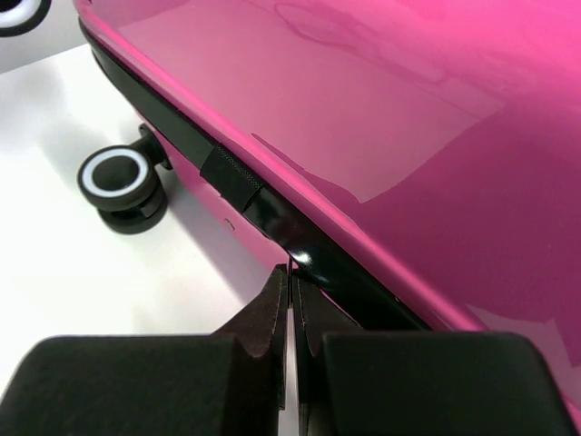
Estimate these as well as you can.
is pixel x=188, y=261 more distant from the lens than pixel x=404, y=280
Yes
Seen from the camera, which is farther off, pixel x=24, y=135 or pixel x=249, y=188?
pixel x=24, y=135
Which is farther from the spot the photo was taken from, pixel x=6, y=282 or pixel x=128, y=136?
pixel x=128, y=136
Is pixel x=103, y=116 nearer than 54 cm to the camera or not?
Yes
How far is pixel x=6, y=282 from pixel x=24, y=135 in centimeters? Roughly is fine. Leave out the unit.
18
